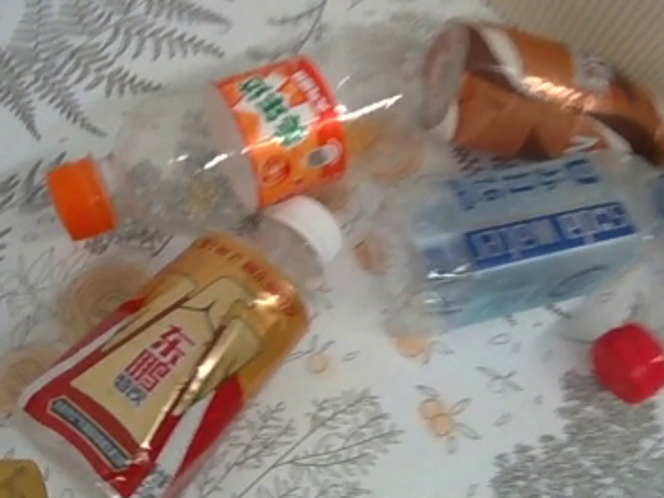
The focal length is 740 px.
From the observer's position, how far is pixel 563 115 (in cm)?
32.8

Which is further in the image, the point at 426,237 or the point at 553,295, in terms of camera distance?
the point at 553,295

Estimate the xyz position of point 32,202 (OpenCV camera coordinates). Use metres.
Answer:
(-0.129, -0.021, 0.325)

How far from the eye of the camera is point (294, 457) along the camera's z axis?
0.300 m

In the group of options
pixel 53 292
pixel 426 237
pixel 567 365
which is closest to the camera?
pixel 426 237

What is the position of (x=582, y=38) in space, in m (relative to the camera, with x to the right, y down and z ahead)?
(0.130, -0.109, 0.373)

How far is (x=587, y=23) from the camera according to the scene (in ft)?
1.200

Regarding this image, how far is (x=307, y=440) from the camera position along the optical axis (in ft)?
0.995

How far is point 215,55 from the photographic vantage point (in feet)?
1.212

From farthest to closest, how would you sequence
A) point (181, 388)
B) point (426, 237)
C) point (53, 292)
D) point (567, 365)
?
point (567, 365), point (53, 292), point (426, 237), point (181, 388)

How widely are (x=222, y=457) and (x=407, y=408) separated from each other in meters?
0.078

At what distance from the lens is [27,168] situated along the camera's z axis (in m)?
0.330

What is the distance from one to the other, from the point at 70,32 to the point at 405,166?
0.576 feet

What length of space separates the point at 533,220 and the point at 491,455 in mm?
101

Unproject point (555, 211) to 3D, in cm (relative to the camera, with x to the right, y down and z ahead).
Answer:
(9.1, -1.5, 29.5)

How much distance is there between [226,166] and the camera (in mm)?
311

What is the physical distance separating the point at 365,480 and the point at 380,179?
13.8cm

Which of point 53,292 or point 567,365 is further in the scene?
point 567,365

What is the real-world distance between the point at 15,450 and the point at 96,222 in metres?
0.090

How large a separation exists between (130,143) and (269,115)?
7.8cm

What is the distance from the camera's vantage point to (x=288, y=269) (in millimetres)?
299

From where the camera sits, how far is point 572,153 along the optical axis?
337mm

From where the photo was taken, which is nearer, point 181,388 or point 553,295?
point 181,388
